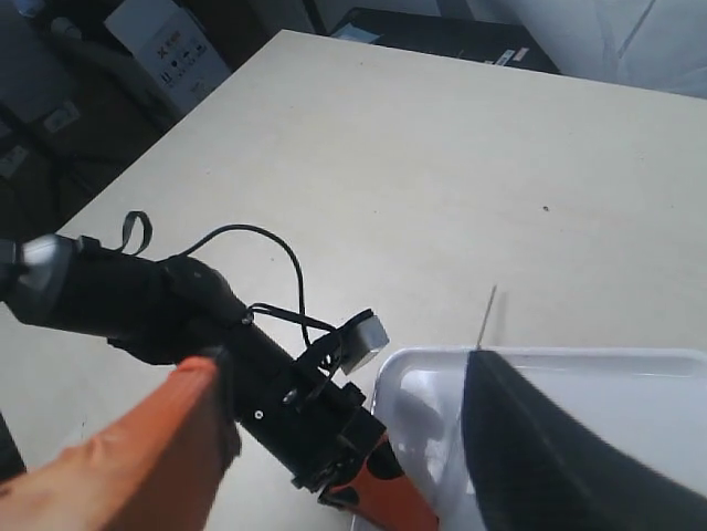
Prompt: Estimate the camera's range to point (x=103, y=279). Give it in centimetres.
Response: 28.9

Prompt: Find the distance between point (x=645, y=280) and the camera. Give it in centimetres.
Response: 44.7

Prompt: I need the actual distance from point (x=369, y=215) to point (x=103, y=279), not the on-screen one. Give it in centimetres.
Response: 36.8

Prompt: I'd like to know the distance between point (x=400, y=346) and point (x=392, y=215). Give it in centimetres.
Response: 16.7

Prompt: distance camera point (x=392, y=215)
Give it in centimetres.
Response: 60.7

